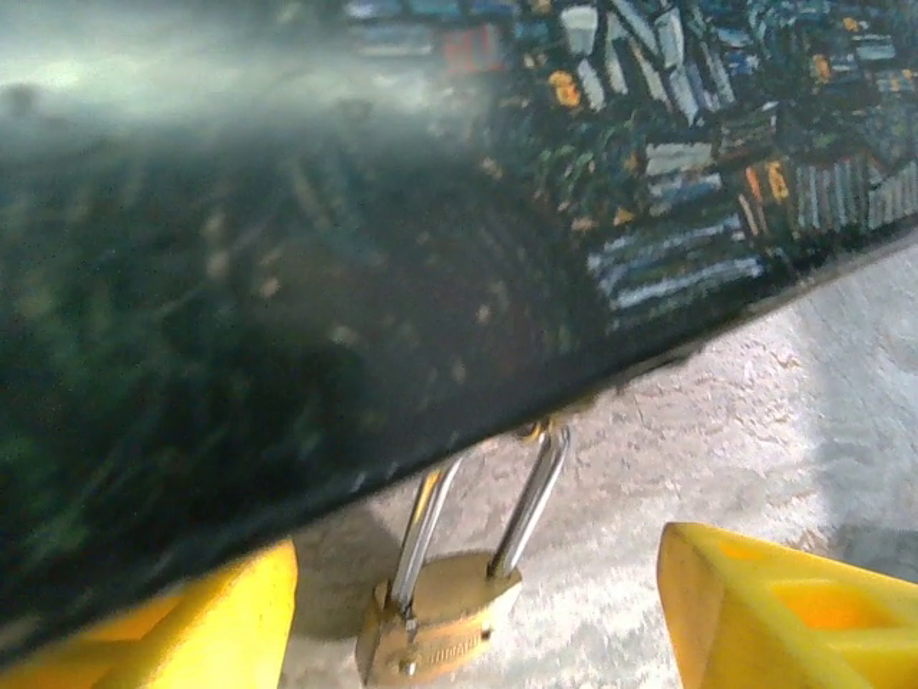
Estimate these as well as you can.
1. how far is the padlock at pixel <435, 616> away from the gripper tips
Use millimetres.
Estimated at 11 mm.
